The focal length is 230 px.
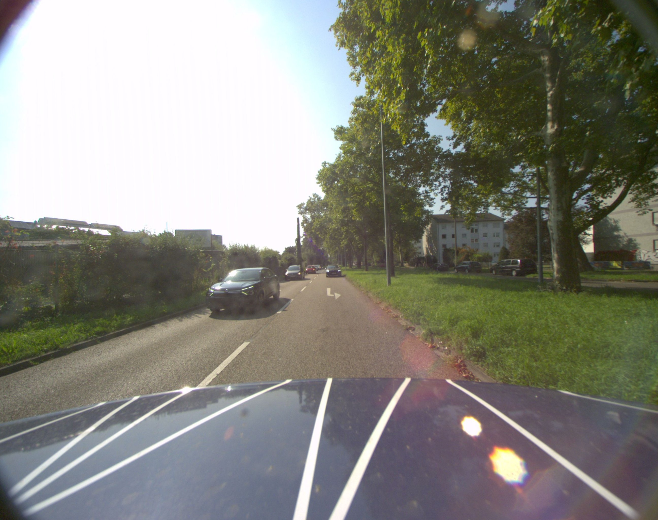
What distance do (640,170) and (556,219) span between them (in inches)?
754

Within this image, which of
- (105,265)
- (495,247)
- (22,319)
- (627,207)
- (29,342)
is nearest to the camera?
(29,342)

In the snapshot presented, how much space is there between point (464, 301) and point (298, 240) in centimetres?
4207

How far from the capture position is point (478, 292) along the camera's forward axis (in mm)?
8674

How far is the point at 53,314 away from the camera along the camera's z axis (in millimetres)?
6504

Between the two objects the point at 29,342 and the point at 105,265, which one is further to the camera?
the point at 105,265

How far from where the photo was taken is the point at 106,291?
26.2 feet

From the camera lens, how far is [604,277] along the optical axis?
16762 mm

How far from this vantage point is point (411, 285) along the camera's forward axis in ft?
38.1

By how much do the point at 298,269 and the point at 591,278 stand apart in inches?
972

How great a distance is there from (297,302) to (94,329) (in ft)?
20.7

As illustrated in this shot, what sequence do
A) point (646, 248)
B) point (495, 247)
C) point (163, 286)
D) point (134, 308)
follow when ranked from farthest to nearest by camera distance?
point (495, 247), point (646, 248), point (163, 286), point (134, 308)

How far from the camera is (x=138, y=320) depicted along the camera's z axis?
6.61 metres

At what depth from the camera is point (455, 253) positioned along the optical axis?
158ft

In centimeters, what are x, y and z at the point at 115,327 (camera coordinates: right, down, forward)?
(-555, 167, 596)

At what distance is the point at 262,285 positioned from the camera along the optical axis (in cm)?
879

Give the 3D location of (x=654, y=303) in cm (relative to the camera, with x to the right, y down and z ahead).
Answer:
(889, 111, 633)

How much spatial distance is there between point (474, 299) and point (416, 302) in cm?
183

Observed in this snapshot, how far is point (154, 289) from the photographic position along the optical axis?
31.1ft

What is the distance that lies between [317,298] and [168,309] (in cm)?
598

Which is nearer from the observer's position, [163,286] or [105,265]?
[105,265]

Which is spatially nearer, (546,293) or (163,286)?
(546,293)

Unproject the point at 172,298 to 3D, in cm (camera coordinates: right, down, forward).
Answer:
(-721, 165, 1055)
